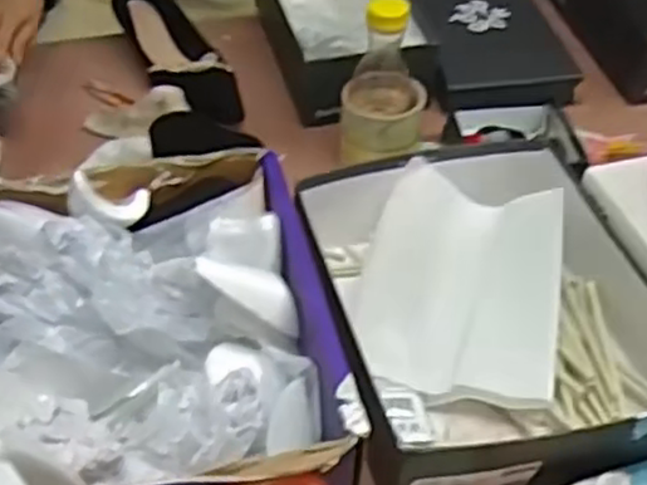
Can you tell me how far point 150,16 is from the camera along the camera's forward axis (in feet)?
3.579

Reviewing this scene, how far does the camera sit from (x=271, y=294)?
66.0 centimetres

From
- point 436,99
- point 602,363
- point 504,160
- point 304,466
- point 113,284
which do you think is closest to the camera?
point 304,466

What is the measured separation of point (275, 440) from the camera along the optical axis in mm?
621

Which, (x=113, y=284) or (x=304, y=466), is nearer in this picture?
(x=304, y=466)

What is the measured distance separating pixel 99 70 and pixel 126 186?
41.8 centimetres

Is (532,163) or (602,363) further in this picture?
(532,163)

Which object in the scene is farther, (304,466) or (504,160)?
(504,160)

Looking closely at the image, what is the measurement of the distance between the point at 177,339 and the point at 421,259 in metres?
0.255

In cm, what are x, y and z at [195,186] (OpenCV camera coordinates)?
(-11.3, -4.9, 76.1)

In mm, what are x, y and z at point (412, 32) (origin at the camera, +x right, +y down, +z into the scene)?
(101, -242, 1022)

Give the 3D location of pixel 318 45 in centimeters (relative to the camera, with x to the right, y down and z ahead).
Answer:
(-0.7, -21.8, 97.4)

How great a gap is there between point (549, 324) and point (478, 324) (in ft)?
0.191

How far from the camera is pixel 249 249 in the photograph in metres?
0.691

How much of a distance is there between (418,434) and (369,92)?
38.3cm

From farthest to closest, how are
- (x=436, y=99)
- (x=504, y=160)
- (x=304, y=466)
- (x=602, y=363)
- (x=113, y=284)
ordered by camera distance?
(x=436, y=99), (x=504, y=160), (x=602, y=363), (x=113, y=284), (x=304, y=466)

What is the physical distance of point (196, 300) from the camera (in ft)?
2.300

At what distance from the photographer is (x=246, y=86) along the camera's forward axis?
41.38 inches

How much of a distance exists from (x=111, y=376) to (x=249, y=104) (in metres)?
0.458

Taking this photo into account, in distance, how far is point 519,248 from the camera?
2.663 ft

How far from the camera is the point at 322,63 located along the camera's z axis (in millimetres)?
991

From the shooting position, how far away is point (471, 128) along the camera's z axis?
0.962 metres

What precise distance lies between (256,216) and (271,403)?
0.508 feet
